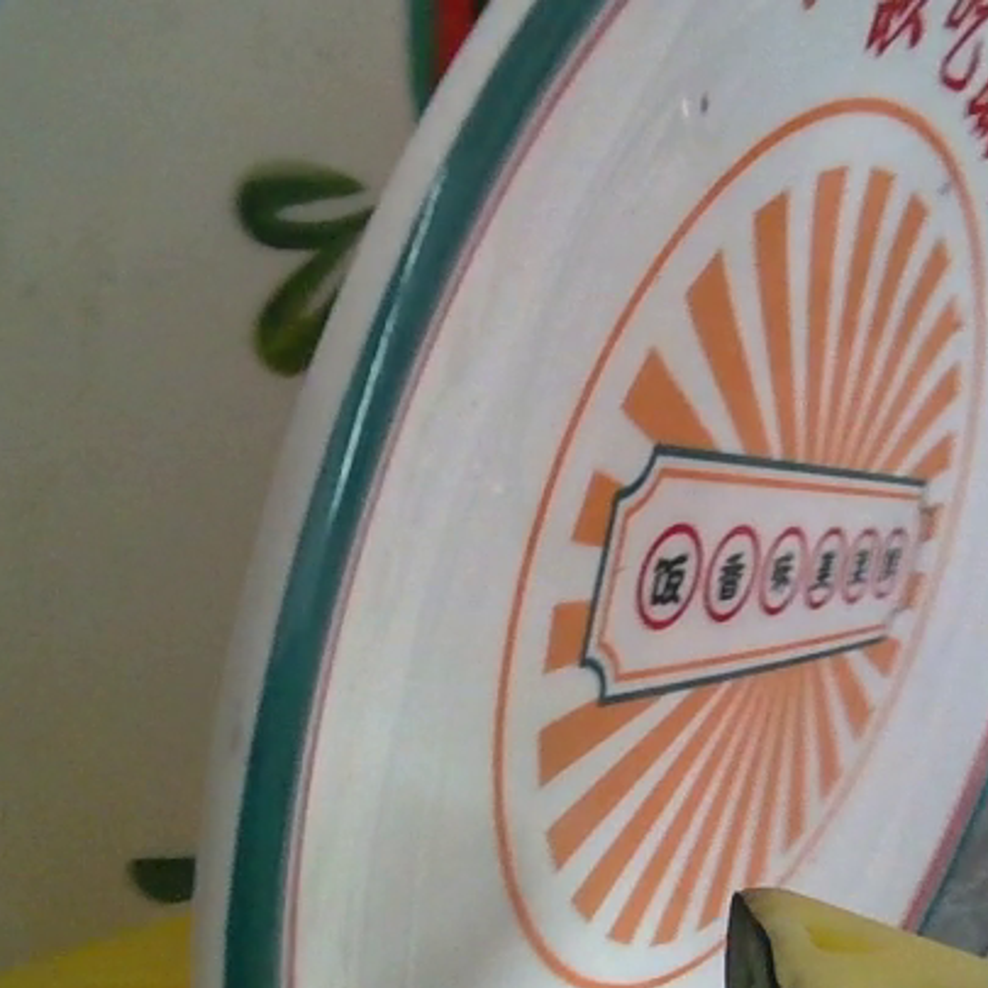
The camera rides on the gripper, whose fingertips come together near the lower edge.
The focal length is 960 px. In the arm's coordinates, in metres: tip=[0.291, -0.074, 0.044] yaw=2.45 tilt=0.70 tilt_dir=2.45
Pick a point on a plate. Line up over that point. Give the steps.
Plate: at (718, 359)
Where the gripper would land: (487, 898)
Error right in the image ≈ 0.037 m
Error up in the image ≈ 0.049 m
Image right, in the arm's axes = (cos(yaw), sin(yaw)) = (cos(2.45), sin(2.45)) = (-0.770, 0.638)
Image up, in the arm's axes = (-sin(yaw), cos(yaw)) = (-0.638, -0.770)
Move = error right × image right + error up × image up = 0.037 × (-0.770, 0.638) + 0.049 × (-0.638, -0.770) = (-0.060, -0.014) m
Target = tip + move = (0.291, -0.074) + (-0.060, -0.014) = (0.231, -0.088) m
Distance to move = √((-0.060)² + (-0.014)²) = 0.062 m
Lined up to begin with (within 0.02 m)? 0.062 ≥ 0.02, so no
